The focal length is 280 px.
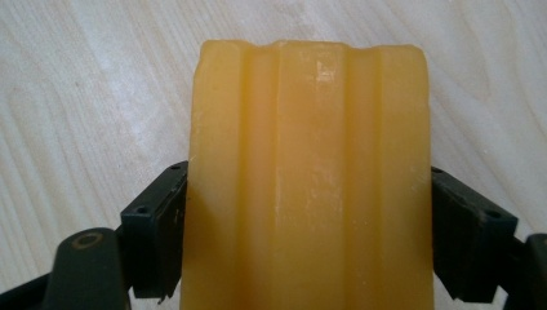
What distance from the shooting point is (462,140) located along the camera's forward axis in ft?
0.373

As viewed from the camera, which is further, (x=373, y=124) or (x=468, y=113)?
(x=468, y=113)

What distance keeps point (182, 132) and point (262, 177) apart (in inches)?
2.02

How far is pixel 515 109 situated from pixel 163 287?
5.71 inches

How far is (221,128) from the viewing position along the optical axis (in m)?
0.078

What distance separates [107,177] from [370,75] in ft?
0.340

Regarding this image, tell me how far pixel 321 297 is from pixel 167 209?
0.047m

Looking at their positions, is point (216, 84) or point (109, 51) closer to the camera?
point (216, 84)

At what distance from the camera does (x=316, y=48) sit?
7.9cm

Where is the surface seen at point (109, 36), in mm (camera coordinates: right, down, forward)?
(-68, -49, 116)

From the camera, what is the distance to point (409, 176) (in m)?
0.078

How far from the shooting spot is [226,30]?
11.6cm

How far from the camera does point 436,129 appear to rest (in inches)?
4.49

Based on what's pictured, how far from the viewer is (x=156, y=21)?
11.6 cm

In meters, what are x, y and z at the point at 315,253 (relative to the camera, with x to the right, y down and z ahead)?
(0.012, 0.026, 0.075)

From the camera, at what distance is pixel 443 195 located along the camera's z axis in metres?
0.075

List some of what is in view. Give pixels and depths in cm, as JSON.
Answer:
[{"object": "block", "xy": [310, 175], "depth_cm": 7.6}]
